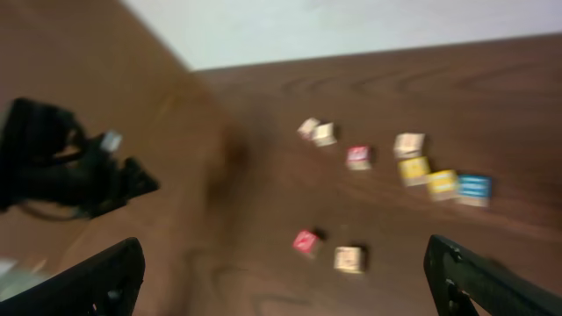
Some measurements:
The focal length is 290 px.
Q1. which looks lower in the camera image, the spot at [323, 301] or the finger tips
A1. The spot at [323, 301]

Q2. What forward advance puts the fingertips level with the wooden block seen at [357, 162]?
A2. 0.365 meters

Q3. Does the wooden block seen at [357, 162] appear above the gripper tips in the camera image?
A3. Yes

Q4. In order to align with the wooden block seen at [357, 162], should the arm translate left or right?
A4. Right

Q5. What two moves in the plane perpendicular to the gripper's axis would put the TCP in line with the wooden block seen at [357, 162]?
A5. Right: 0.132 meters, down: 0.139 meters

